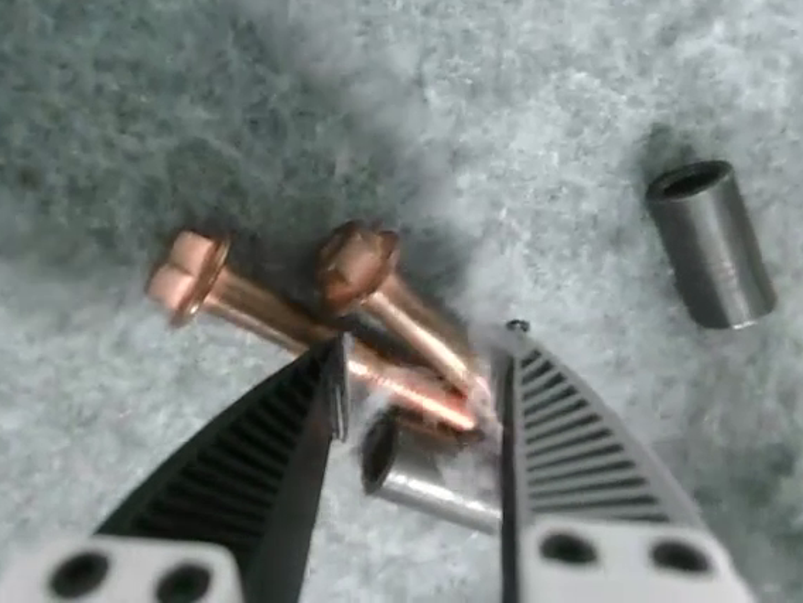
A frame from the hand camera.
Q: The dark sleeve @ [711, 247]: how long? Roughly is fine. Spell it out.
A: Four centimetres
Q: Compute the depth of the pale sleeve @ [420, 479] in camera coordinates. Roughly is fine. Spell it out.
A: Thirteen centimetres
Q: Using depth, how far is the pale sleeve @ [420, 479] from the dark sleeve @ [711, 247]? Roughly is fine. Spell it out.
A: Eight centimetres
